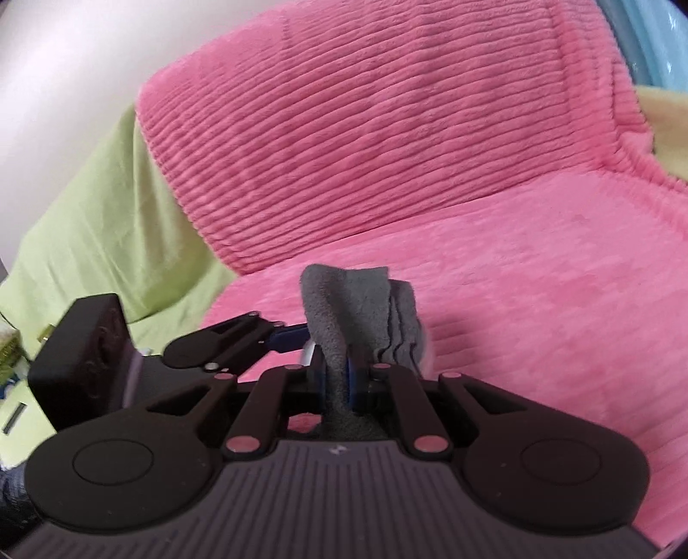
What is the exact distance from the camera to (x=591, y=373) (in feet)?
0.56

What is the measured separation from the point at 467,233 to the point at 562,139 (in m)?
0.26

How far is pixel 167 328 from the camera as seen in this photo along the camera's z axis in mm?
612

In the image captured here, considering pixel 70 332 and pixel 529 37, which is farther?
pixel 529 37

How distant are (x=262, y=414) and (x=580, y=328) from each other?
26.0 centimetres

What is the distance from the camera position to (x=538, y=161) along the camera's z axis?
41.6 cm

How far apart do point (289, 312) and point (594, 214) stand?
16.80 inches

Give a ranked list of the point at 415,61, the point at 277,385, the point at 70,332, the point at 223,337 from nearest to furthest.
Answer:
the point at 277,385, the point at 70,332, the point at 223,337, the point at 415,61

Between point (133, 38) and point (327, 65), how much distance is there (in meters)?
0.56

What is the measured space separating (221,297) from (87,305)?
16.75 inches

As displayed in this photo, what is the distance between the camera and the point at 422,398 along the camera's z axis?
0.07 meters

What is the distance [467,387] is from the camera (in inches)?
3.18

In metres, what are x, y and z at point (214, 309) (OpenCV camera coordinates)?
(-0.218, 0.061, 0.539)

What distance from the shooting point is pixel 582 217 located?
31.5cm

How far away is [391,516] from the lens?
3.8 centimetres

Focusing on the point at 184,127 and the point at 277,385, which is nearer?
the point at 277,385

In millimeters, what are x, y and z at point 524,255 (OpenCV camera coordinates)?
(210, -22, 315)

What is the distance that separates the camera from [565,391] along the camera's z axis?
17.5cm

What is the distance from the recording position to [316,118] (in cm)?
42.7

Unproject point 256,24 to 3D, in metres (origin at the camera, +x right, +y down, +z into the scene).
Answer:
(-0.133, -0.416, 0.400)

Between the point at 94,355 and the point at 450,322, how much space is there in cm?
28.5

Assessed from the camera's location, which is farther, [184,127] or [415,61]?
[184,127]

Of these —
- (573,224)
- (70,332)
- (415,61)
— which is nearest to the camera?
(70,332)
